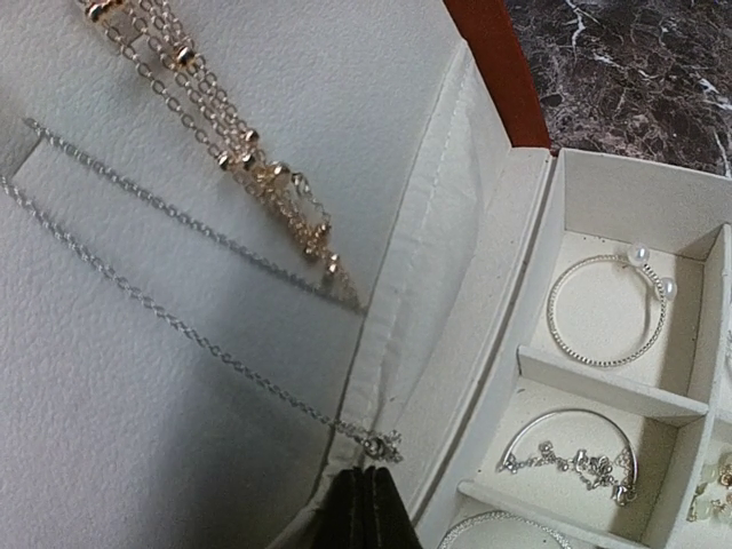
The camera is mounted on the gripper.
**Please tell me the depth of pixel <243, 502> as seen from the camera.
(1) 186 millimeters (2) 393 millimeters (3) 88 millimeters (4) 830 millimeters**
(3) 88 millimeters

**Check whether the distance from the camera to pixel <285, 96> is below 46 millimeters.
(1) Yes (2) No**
(2) No

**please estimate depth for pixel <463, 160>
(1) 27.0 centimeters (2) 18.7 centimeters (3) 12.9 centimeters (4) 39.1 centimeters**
(3) 12.9 centimeters

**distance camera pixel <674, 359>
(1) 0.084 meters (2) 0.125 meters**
(2) 0.125 meters

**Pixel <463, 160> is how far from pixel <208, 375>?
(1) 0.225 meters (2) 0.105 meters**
(2) 0.105 meters

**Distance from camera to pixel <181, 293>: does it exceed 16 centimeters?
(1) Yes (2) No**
(2) No

